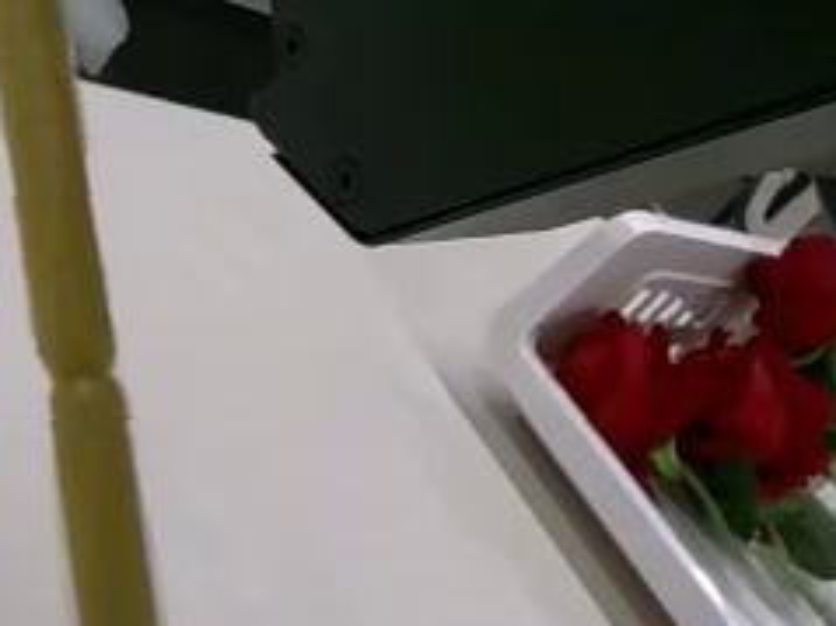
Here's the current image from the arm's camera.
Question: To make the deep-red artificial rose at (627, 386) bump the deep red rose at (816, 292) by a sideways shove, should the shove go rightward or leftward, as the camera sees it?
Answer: rightward

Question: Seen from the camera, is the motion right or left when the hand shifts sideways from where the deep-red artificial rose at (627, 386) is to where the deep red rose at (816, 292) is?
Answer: right

